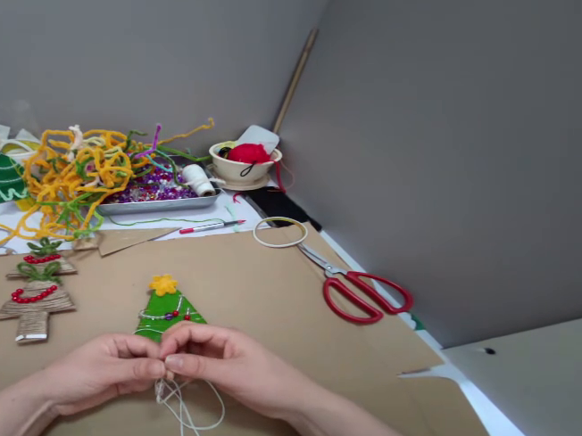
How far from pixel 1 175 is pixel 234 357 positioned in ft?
1.578

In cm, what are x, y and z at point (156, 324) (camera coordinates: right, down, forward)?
(-13.7, 15.9, 27.4)

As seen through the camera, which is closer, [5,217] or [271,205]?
[5,217]

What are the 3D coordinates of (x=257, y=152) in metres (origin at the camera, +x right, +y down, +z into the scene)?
(-0.060, -0.156, 0.559)

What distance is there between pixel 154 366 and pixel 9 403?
124 mm

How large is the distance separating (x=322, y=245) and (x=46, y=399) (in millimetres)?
443

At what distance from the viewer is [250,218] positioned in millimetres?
533

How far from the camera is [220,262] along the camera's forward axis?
0.410 m

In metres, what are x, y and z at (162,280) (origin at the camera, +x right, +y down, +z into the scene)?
(-0.147, 0.101, 0.316)

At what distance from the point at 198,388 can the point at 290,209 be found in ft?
1.399

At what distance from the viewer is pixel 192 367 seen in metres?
0.192

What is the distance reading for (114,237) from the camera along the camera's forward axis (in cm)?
37.7

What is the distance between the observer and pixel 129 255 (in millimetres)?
359

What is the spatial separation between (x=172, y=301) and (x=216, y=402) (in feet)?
0.466

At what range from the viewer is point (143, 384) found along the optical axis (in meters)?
0.199

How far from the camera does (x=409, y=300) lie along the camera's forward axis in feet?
1.459

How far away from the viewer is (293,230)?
0.519m

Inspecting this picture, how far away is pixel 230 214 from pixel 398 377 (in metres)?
0.368

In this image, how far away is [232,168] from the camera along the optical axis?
0.555 metres
